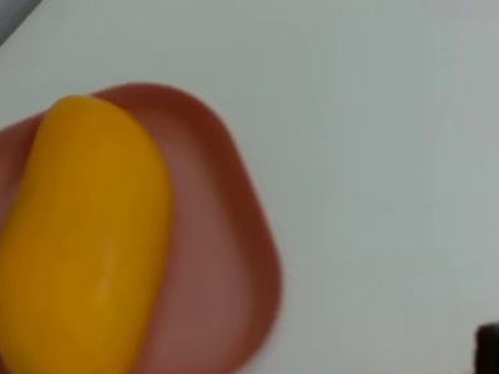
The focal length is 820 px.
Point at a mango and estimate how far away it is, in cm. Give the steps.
Location: (75, 276)
Edges: (3, 227), (161, 280)
Apparent size = √((161 − 3)² + (280 − 227)²) = 167 px
True size ≈ 7.0 cm
Distance from the camera = focal length × true size ÷ apparent size = 820 × 7.0 ÷ 167 = 34.4 cm
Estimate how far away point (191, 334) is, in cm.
35.1
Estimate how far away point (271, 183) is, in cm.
37.1
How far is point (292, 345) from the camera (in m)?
0.350
